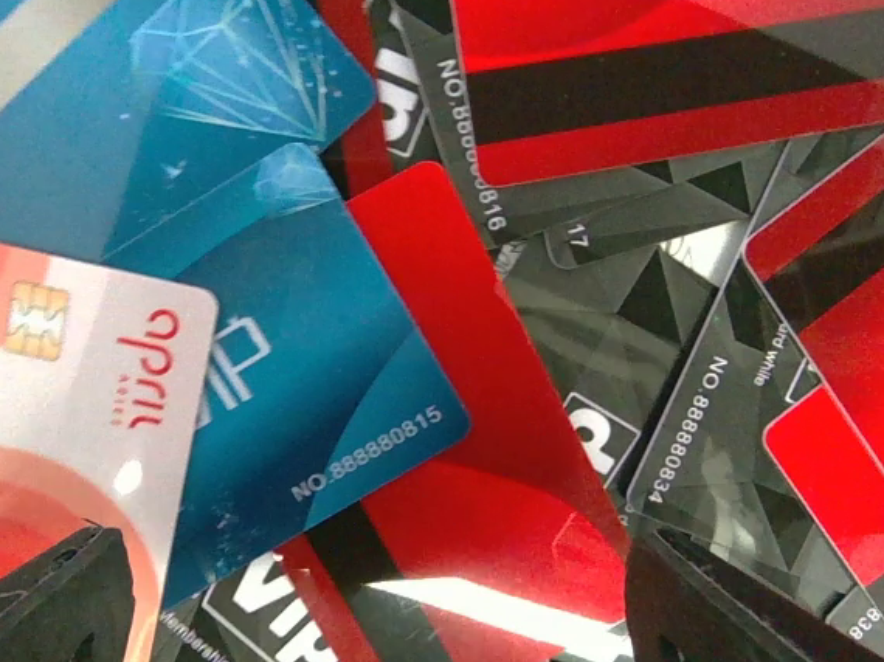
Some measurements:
> Which is in closer range of the fingertips, the blue card at (x=329, y=386) or the white-and-coral chip card at (x=3, y=402)?
1. the blue card
2. the white-and-coral chip card
1. the blue card
